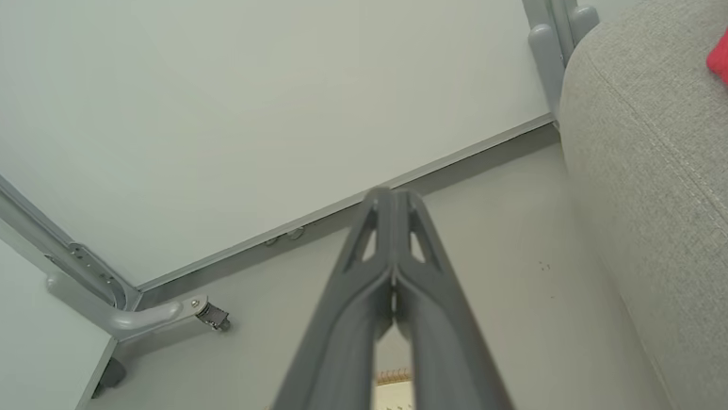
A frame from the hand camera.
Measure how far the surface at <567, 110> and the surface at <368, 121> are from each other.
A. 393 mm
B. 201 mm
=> A
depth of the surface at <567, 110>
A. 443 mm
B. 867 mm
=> A
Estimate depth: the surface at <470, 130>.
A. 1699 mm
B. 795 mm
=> B
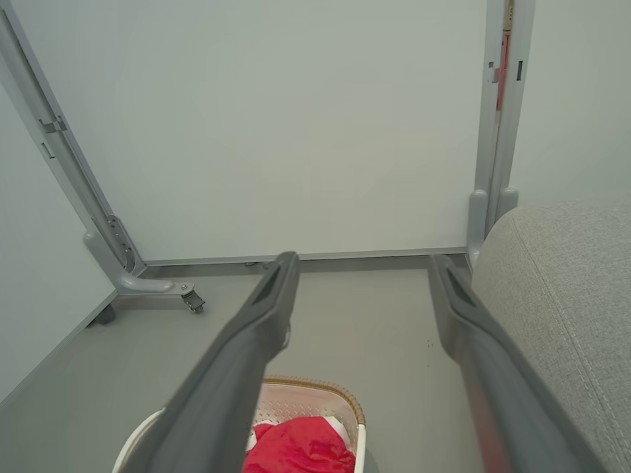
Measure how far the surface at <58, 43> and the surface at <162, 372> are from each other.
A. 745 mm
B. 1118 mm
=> A
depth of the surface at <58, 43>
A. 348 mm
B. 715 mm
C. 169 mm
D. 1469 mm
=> B
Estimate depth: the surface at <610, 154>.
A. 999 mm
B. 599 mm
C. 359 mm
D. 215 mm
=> B
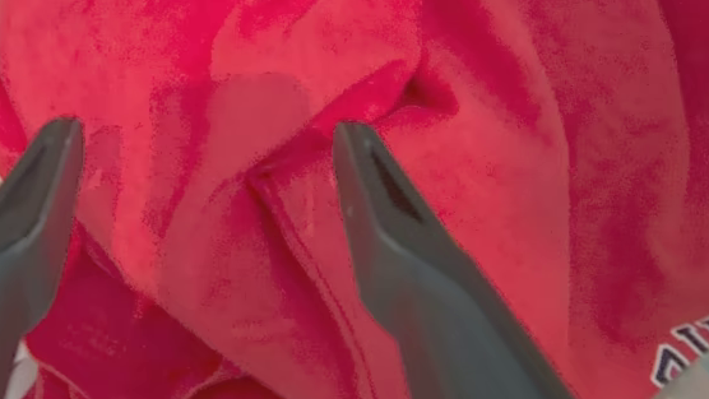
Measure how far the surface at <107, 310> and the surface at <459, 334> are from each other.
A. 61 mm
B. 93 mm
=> B
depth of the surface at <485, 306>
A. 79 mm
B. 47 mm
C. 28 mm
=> A
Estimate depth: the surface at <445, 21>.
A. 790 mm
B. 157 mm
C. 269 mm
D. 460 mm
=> B
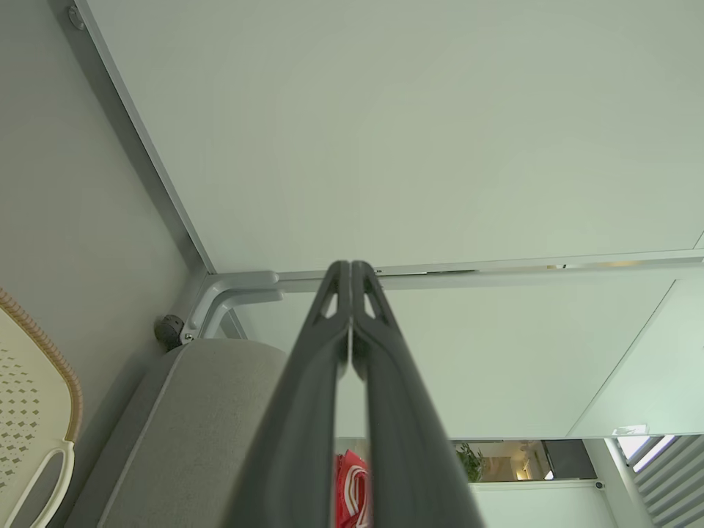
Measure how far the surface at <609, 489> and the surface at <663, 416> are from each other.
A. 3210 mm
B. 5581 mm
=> A
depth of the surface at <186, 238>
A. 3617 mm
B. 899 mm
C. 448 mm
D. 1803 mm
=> B
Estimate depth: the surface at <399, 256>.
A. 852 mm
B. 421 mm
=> A
